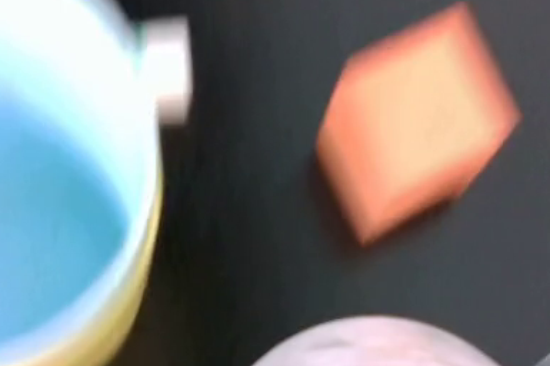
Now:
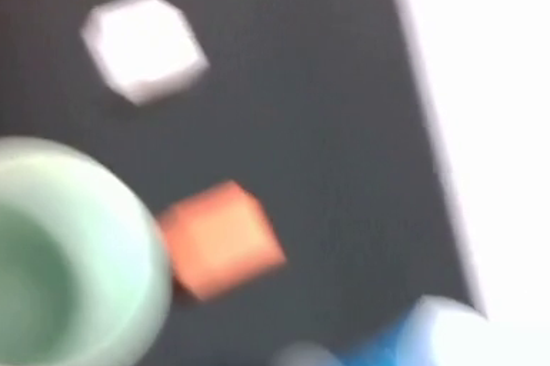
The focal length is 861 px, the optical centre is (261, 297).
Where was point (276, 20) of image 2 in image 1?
out of view
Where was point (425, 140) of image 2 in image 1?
out of view
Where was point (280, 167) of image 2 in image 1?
out of view
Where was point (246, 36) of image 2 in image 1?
out of view
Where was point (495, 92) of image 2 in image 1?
out of view
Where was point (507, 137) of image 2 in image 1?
out of view
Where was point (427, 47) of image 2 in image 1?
out of view
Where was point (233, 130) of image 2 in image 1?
[499, 57]
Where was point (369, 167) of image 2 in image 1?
out of view
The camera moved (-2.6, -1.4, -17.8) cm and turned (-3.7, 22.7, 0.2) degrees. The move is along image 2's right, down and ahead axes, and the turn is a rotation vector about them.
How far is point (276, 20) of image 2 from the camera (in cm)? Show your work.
Same point in image 1: out of view, so can't triangulate
Depth by eye ~ 53.9 cm
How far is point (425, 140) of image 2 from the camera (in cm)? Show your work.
Same point in image 1: out of view, so can't triangulate
Depth by eye ~ 58.2 cm
